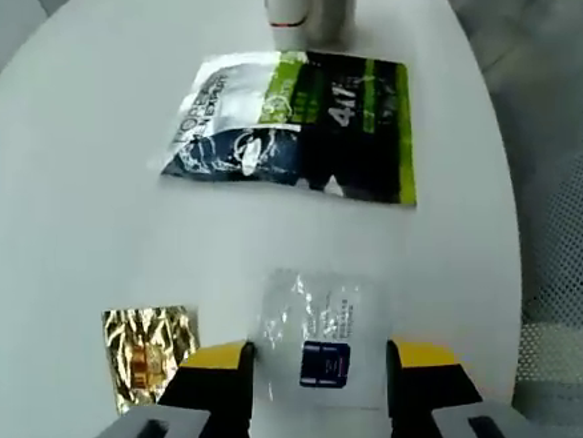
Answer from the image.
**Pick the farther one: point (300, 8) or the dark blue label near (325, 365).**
point (300, 8)

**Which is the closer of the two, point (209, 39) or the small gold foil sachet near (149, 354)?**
small gold foil sachet near (149, 354)

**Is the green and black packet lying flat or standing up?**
It is lying flat on the table.

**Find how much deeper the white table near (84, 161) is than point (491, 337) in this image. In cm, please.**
6.5

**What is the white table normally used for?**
Putting things on

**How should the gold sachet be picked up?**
Gently, by its edges, without squeezing

